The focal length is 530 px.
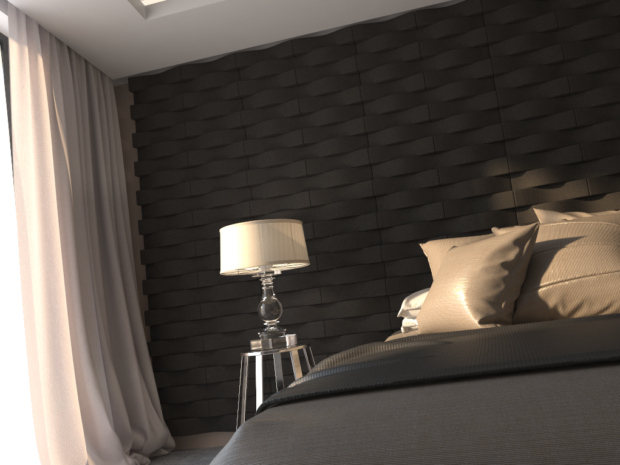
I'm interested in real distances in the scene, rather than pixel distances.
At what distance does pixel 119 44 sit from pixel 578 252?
9.43 feet

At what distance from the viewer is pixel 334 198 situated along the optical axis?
129 inches

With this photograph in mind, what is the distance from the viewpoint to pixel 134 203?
3.81 meters

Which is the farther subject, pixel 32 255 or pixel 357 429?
pixel 32 255

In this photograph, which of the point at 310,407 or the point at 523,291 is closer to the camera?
the point at 310,407

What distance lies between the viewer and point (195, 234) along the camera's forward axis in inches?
141

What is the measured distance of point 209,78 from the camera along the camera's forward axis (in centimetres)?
361

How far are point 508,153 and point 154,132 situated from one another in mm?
2327

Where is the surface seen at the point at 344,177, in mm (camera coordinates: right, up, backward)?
(212, 335, -3247)

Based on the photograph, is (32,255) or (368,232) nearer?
(32,255)

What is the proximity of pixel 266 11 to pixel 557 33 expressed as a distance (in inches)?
66.6

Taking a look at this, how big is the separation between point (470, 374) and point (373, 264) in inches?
81.4

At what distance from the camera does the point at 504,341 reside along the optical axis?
1.37 meters

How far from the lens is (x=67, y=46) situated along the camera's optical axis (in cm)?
343

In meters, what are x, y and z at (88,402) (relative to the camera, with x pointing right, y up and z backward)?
(-1.14, -0.88, -2.92)

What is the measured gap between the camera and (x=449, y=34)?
3125mm

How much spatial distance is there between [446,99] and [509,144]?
18.2 inches

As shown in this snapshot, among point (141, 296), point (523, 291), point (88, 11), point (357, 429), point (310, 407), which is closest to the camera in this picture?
point (357, 429)

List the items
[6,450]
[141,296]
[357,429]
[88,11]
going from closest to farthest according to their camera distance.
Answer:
[357,429] → [6,450] → [88,11] → [141,296]

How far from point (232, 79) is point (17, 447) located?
7.76 ft

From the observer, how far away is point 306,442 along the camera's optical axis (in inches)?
41.0

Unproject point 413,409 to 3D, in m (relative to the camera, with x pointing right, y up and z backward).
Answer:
(0.20, -0.35, -1.03)

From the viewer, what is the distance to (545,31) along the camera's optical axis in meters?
2.97
